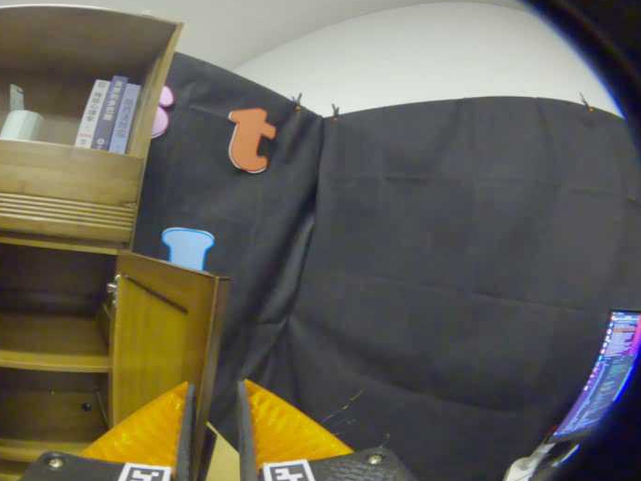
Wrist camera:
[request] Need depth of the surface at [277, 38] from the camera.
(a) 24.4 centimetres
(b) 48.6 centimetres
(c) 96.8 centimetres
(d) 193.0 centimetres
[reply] (d)
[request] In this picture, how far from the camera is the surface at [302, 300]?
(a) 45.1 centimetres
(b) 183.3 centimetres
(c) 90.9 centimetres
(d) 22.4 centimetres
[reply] (c)
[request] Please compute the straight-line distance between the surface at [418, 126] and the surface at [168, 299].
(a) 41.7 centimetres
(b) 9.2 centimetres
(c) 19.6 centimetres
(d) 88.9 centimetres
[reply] (d)
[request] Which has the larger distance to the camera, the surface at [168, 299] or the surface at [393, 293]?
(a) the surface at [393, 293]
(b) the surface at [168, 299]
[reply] (a)
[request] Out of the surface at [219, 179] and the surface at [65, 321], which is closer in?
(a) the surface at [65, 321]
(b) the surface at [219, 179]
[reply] (a)
